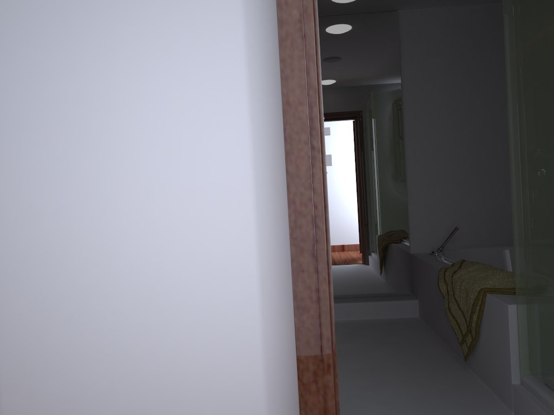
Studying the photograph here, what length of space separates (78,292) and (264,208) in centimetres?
49

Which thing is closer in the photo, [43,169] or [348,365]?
[43,169]

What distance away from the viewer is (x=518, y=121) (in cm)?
191

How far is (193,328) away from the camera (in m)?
1.13

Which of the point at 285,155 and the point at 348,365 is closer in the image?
the point at 285,155

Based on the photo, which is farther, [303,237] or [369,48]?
[369,48]

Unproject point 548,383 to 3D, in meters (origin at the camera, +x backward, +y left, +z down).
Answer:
(-1.78, -1.01, 0.66)

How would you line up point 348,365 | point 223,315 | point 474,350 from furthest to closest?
point 348,365 → point 474,350 → point 223,315

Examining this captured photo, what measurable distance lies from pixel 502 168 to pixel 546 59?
216cm

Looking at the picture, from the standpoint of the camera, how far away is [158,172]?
113 cm

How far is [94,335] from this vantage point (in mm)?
1148

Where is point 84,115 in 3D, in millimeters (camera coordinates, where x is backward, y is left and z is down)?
(-1136, 455, -217)

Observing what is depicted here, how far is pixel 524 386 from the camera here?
75.9 inches

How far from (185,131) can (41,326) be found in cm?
58

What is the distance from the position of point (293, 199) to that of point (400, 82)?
2.92m

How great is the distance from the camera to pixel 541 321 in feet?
5.92

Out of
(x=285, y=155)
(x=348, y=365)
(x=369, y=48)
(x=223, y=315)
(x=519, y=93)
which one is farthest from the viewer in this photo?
(x=369, y=48)

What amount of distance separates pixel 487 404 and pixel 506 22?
1.59 m

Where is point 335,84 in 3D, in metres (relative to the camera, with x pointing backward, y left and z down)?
(-3.70, -0.45, -0.95)

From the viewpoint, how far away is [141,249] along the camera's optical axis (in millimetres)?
1137

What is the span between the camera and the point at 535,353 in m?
1.87

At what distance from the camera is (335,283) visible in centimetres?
374

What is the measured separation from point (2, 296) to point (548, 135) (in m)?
1.76
